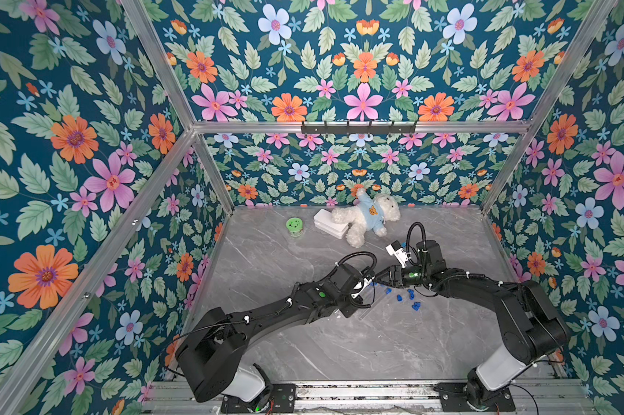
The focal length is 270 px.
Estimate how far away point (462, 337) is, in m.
0.87
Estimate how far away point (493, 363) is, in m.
0.60
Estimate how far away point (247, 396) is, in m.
0.61
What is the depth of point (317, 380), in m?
0.79
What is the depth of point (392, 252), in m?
0.85
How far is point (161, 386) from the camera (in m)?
0.79
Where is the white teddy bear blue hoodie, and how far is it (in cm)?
(367, 213), 109.3 cm
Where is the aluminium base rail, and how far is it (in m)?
(163, 397), 0.769 m
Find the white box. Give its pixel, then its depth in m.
(324, 221), 1.117 m
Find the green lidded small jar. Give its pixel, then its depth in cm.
(294, 225), 110.5 cm
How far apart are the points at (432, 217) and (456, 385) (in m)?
0.67
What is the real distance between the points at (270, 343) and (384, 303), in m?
0.40
